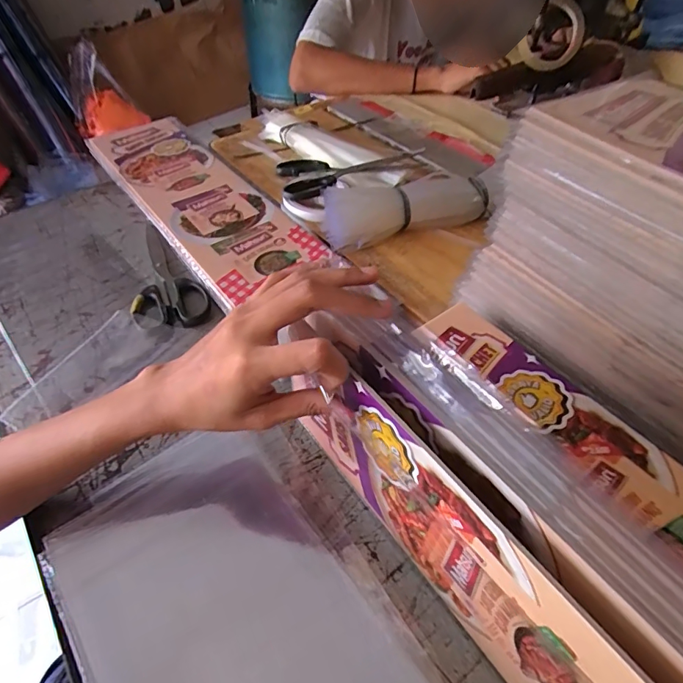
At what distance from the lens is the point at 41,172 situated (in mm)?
2347

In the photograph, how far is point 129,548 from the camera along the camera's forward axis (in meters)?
0.303

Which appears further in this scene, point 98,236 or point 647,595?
point 98,236

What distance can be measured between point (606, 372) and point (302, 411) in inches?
8.98

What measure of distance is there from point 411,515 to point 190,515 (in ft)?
0.521

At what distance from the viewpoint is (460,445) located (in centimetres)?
22.0

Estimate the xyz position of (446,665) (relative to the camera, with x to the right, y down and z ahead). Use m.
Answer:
(0.061, 0.190, 0.266)

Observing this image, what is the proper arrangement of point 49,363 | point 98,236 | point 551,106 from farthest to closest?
point 98,236 > point 49,363 > point 551,106

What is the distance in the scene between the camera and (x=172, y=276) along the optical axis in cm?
50.2

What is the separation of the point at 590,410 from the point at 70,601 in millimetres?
361

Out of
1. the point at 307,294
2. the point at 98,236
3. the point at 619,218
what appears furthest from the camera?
the point at 98,236

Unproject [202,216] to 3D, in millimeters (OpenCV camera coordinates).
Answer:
(-169, -152, 552)

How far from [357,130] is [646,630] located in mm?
689

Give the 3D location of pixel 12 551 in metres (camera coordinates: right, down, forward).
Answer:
(-0.835, 0.535, 1.152)

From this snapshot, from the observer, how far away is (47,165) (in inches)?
91.28

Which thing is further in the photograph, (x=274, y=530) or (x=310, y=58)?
(x=310, y=58)

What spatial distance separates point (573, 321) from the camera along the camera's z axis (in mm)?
337

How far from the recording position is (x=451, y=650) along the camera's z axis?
271 millimetres

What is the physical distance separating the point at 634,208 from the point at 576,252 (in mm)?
52

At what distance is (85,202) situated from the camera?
62.7 cm

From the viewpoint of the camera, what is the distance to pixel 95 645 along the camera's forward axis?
0.872ft

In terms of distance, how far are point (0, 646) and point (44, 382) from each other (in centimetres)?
98.8

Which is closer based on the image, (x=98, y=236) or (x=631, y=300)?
(x=631, y=300)
